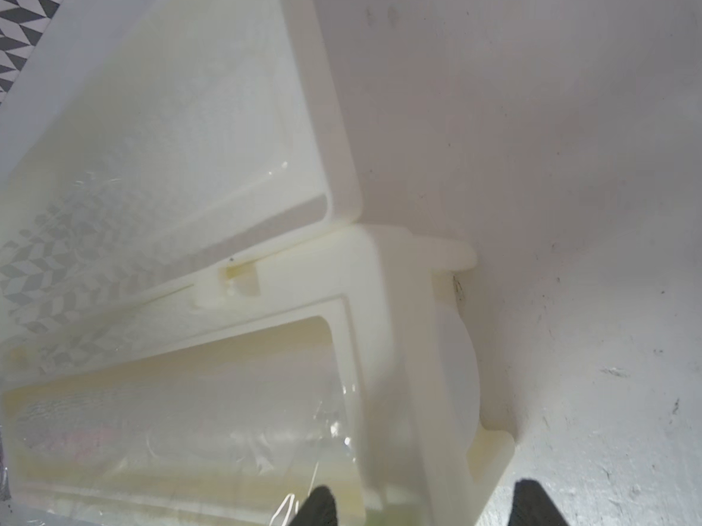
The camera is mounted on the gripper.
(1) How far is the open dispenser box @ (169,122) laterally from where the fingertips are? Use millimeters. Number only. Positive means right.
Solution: -78
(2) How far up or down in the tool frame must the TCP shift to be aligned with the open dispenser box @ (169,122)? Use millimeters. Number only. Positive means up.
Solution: 69
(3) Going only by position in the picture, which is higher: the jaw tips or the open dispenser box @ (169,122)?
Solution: the open dispenser box @ (169,122)
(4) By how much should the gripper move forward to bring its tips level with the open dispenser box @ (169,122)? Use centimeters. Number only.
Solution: 8.1
